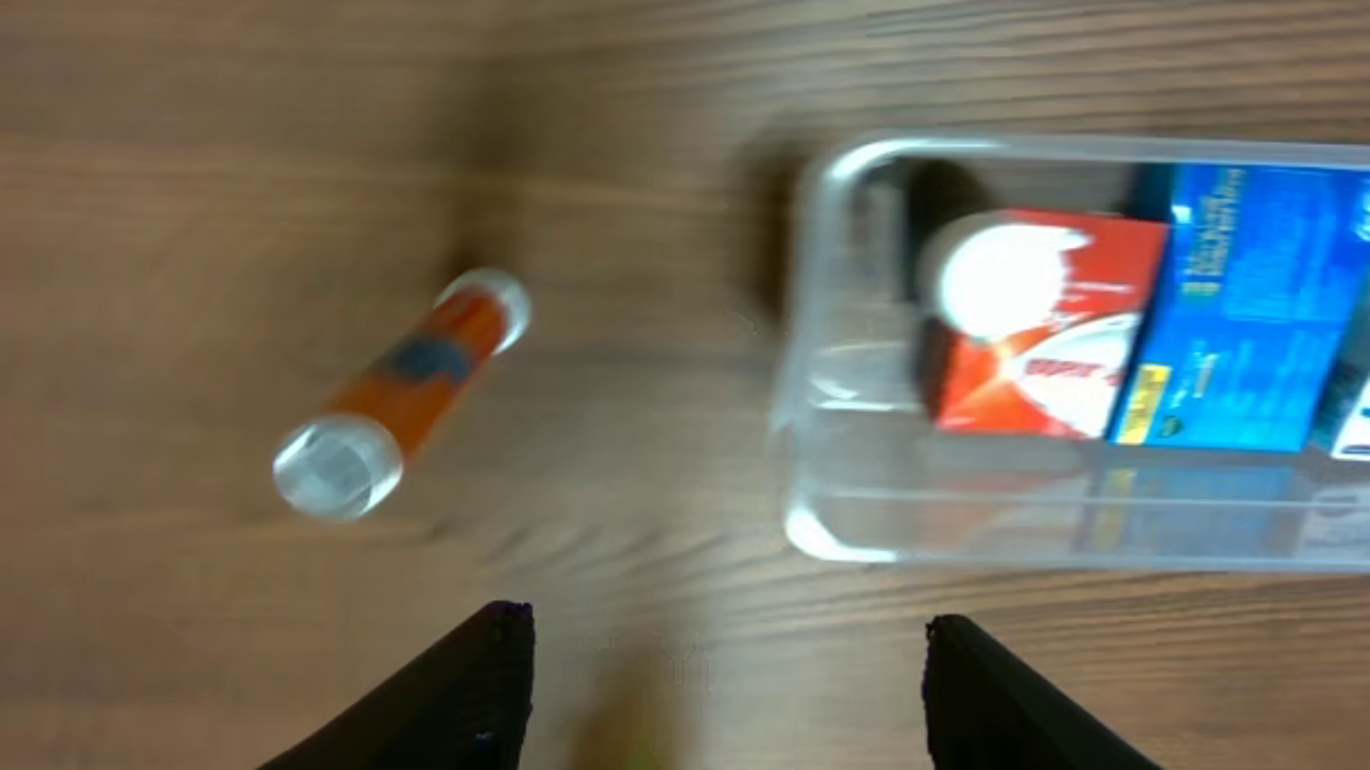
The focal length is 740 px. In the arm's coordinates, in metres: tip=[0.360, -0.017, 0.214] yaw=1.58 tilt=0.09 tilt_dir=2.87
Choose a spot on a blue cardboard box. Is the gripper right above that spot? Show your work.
Blue cardboard box: at (1280, 229)
Where the gripper would land: (711, 273)
Gap right in the picture ~ 0.204 m
Gap up in the picture ~ 0.026 m
Picture right, in the arm's axes = (cos(yaw), sin(yaw)) = (cos(1.58), sin(1.58)) = (-0.009, 1.000)
Picture up, in the arm's axes = (-sin(yaw), cos(yaw)) = (-1.000, -0.009)
Move = gap right * picture right + gap up * picture up = 0.204 * (-0.009, 1.000) + 0.026 * (-1.000, -0.009) = (-0.028, 0.204) m
Target = tip + move = (0.360, -0.017) + (-0.028, 0.204) = (0.332, 0.187) m
Length of the move = sqrt((-0.028)**2 + 0.204**2) = 0.206 m
Lined up (within 0.02 m)? 0.206 >= 0.02, so no
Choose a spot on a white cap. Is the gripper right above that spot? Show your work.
White cap: at (339, 459)
Where the gripper would land: (711, 273)
Gap right in the picture ~ -0.090 m
Gap up in the picture ~ -0.015 m
Picture right, in the arm's axes = (cos(yaw), sin(yaw)) = (cos(1.58), sin(1.58)) = (-0.009, 1.000)
Picture up, in the arm's axes = (-sin(yaw), cos(yaw)) = (-1.000, -0.009)
Move = gap right * picture right + gap up * picture up = -0.090 * (-0.009, 1.000) + (-0.015) * (-1.000, -0.009) = (0.016, -0.090) m
Target = tip + move = (0.360, -0.017) + (0.016, -0.090) = (0.376, -0.107) m
Length of the move = sqrt(0.016**2 + (-0.090)**2) = 0.091 m
Lined up (within 0.02 m)? 0.091 >= 0.02, so no
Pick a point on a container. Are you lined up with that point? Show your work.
Container: at (910, 493)
Where the gripper would land: (711, 273)
Gap right in the picture ~ 0.071 m
Gap up in the picture ~ -0.065 m
Picture right, in the arm's axes = (cos(yaw), sin(yaw)) = (cos(1.58), sin(1.58)) = (-0.009, 1.000)
Picture up, in the arm's axes = (-sin(yaw), cos(yaw)) = (-1.000, -0.009)
Move = gap right * picture right + gap up * picture up = 0.071 * (-0.009, 1.000) + (-0.065) * (-1.000, -0.009) = (0.064, 0.072) m
Target = tip + move = (0.360, -0.017) + (0.064, 0.072) = (0.424, 0.055) m
Length of the move = sqrt(0.064**2 + 0.072**2) = 0.096 m
Lined up (within 0.02 m)? 0.096 >= 0.02, so no
